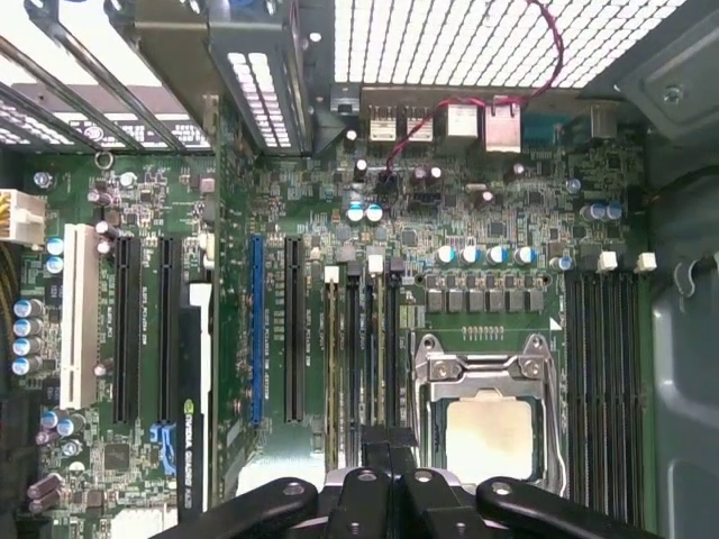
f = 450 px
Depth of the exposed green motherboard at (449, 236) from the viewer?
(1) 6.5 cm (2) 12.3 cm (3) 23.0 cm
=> 3
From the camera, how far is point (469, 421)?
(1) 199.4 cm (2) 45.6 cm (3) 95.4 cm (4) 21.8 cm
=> 4
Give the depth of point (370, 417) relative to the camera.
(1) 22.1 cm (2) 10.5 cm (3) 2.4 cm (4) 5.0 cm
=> 1
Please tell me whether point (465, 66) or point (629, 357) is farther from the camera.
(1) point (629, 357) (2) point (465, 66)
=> 1
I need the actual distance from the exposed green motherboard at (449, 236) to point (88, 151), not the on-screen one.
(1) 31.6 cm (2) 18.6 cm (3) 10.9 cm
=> 2
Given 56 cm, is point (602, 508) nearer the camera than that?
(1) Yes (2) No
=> 1
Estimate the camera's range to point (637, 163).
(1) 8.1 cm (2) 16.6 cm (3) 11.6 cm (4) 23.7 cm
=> 4
